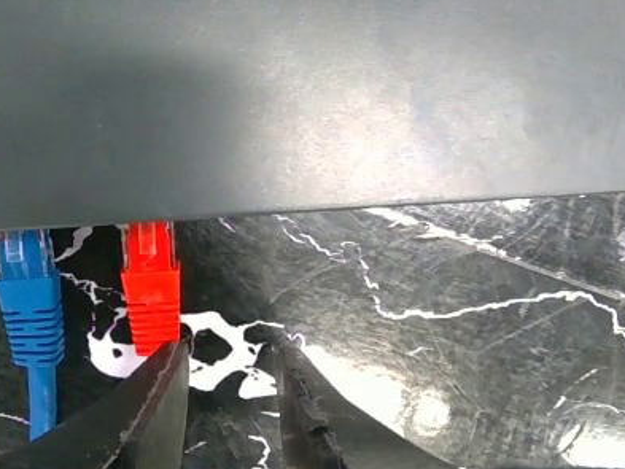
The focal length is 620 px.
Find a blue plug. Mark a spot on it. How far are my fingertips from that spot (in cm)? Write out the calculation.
Where the fingertips would meet: pixel (229, 366), depth ≈ 14.9 cm
Blue plug: pixel (26, 296), depth ≈ 14.5 cm
Ahead = object depth - fingertip depth = 14.5 - 14.9 = -0.4 cm
Right of the fingertips ≈ -4.8 cm
Down from the fingertips ≈ -1.7 cm
Total distance = sqrt(ahead^2 + right^2 + down^2) = sqrt((-0.4)^2 + (-4.8)^2 + (-1.7)^2) = 5.1 cm
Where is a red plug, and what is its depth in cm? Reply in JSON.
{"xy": [148, 288], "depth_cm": 14.8}
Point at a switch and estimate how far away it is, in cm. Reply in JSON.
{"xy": [299, 58], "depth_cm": 12.4}
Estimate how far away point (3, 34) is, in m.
0.119
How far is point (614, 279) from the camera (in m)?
0.168
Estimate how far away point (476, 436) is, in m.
0.176
